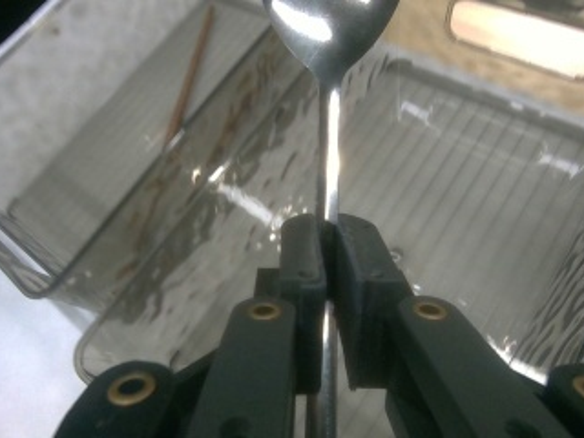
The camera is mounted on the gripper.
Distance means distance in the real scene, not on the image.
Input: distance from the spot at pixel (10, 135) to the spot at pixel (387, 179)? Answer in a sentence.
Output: As the crow flies, the spot at pixel (10, 135) to the spot at pixel (387, 179) is 25.9 centimeters.
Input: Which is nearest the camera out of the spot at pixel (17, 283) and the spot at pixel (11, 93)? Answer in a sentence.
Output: Between the spot at pixel (17, 283) and the spot at pixel (11, 93), the one that comes first in depth is the spot at pixel (17, 283).
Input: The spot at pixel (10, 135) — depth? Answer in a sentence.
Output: The distance between the lens and the spot at pixel (10, 135) is 27.3 centimeters.
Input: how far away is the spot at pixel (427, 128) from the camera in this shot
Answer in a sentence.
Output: In this image, the depth of the spot at pixel (427, 128) is roughly 25.3 centimeters.
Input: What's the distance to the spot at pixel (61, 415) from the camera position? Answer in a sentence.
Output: From the lens, the spot at pixel (61, 415) is about 22.8 centimeters away.
